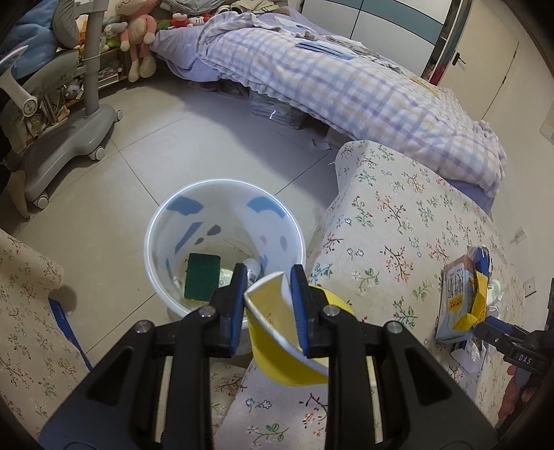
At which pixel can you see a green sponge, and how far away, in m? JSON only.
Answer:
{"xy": [202, 277], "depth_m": 0.342}

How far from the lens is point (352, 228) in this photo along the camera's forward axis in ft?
0.857

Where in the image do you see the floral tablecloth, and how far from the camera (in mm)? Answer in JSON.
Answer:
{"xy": [398, 222], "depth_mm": 277}

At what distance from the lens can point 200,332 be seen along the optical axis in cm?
6.7

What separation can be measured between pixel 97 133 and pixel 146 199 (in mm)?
417

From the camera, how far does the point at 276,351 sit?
9.8 cm

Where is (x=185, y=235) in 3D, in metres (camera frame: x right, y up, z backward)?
(-0.130, -0.027, -0.316)

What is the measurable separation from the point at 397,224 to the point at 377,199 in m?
0.052

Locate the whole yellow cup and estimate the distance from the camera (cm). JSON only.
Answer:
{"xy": [277, 349], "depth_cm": 9.6}

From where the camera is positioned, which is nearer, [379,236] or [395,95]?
[379,236]

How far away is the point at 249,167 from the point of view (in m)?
0.733

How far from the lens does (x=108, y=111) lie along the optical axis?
0.668m

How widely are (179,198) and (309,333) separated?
226mm

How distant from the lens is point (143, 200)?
0.581 m

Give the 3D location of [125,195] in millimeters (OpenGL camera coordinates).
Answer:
(-466, 75, -578)

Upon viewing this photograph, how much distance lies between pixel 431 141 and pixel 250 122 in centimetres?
74.4

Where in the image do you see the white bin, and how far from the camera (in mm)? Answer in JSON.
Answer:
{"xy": [221, 194], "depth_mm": 286}

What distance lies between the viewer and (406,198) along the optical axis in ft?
1.016

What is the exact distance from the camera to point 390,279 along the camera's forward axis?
0.221m

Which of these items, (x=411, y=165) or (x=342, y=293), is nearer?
(x=342, y=293)

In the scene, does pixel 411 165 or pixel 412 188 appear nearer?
pixel 412 188
